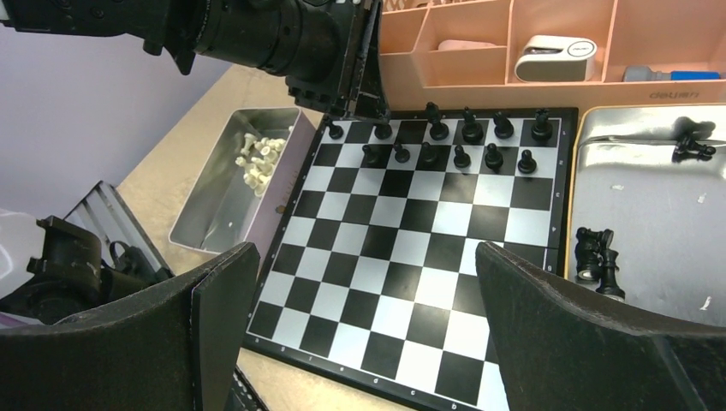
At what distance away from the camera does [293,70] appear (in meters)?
0.28

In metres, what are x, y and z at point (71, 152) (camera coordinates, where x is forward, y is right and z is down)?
(0.565, -0.459, -0.090)

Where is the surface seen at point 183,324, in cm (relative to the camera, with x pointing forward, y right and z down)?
(9.0, -4.5, 2.7)

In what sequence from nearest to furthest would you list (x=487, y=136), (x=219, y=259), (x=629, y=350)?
(x=629, y=350), (x=219, y=259), (x=487, y=136)

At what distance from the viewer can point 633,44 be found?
0.33 m

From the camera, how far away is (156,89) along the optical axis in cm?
59.7

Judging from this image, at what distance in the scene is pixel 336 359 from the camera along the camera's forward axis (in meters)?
0.32

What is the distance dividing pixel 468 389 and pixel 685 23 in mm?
341

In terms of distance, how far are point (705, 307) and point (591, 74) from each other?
20.5cm

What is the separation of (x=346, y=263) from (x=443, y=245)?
0.305 feet

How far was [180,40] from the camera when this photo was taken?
0.756ft

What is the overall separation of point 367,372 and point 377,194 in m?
0.17

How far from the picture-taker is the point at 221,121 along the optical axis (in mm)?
570

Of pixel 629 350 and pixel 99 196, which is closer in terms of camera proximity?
pixel 629 350

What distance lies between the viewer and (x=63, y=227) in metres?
0.35

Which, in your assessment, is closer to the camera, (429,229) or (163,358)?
(163,358)

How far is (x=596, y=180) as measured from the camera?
314 millimetres

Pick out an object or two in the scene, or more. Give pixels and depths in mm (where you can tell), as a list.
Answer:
- dozen blk pcs (471,128): 360 mm
- beige pcs (261,158)
